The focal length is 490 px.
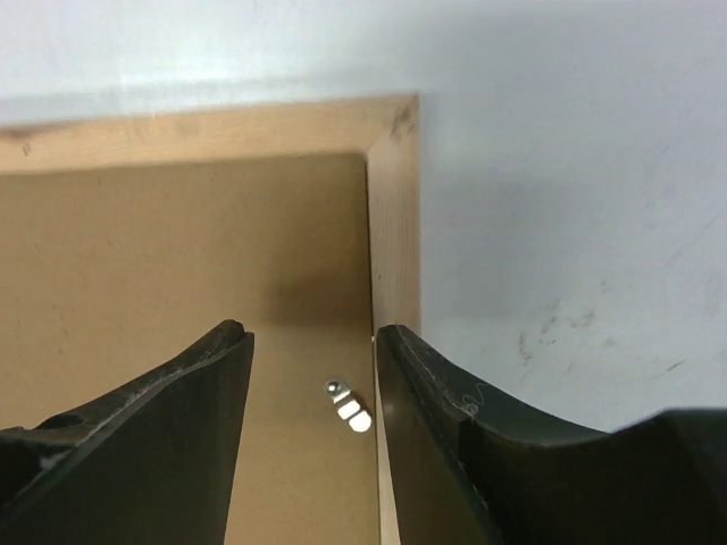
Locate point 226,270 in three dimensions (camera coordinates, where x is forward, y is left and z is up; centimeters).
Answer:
(16.9, 4.8, 0.1)

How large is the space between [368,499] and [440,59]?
163mm

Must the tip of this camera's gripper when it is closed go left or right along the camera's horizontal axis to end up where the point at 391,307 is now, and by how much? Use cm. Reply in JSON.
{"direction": "right", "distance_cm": 2.5}

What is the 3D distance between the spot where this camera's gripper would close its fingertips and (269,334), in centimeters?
3.3

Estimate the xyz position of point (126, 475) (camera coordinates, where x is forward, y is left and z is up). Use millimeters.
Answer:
(56, 28, -24)

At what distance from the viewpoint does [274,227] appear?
0.539 ft

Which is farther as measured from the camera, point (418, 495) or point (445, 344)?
point (445, 344)

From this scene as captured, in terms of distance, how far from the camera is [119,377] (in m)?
0.181

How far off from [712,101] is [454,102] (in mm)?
77

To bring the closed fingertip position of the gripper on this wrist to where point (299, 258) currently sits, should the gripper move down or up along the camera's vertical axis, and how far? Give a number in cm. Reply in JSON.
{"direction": "up", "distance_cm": 2.3}

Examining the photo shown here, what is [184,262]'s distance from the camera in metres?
0.168

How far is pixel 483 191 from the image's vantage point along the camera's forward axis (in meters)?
0.166

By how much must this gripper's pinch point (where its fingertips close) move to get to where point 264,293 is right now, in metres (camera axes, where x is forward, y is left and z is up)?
(0.023, 0.019, 0.011)

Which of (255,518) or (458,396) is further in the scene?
(255,518)

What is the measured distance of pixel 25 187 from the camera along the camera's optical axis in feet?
0.523

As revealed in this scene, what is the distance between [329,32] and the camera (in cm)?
15.0

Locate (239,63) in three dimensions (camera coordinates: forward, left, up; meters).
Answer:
(0.153, 0.040, 0.066)

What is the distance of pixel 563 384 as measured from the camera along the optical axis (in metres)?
0.188

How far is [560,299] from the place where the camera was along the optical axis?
177 mm

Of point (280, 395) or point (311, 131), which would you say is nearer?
point (311, 131)

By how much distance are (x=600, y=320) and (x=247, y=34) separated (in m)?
0.153

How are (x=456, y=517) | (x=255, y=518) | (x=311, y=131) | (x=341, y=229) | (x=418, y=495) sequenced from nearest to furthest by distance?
(x=456, y=517) → (x=418, y=495) → (x=311, y=131) → (x=341, y=229) → (x=255, y=518)

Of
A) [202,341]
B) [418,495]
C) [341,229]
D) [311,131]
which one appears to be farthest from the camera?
[341,229]

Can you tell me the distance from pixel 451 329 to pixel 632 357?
6.5 cm

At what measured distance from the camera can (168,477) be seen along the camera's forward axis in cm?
7.3

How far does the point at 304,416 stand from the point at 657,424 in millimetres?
162

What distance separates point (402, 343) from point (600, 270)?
0.090 meters
